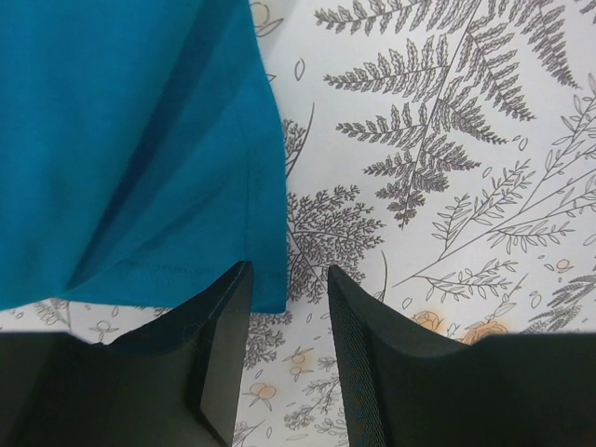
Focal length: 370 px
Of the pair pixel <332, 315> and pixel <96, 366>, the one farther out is pixel <332, 315>.
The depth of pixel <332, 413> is 21.7 cm.
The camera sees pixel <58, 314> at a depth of 16.5 cm.
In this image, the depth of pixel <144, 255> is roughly 15.1 cm.
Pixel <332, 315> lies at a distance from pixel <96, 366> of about 9.4 cm.
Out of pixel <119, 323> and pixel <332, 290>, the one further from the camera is pixel <119, 323>.
